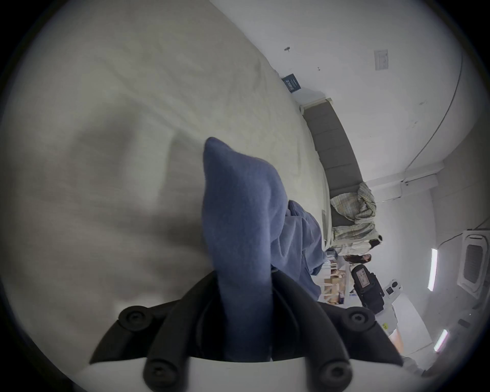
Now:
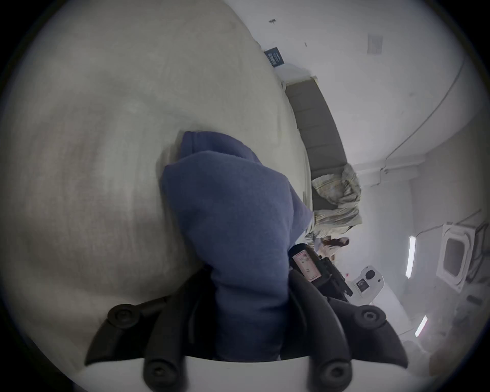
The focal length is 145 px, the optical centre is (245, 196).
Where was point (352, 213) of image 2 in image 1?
[368, 228]
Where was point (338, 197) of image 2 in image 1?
[355, 213]
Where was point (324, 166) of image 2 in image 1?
[342, 185]
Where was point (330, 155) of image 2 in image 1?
[347, 174]
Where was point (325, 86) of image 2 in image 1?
[339, 106]
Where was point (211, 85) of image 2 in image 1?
[258, 149]
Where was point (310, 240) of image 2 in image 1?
[332, 258]
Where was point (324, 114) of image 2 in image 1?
[340, 135]
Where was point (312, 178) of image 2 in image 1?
[331, 197]
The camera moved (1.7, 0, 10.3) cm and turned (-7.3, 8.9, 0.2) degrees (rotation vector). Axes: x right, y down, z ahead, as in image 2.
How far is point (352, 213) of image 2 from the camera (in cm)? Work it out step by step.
Match in image 1: (368, 228)
Lens distortion: too large to triangulate
Estimated depth: about 70.4 cm
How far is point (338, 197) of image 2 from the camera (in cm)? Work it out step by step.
Match in image 1: (355, 213)
Lens distortion: too large to triangulate
Estimated depth: about 72.5 cm
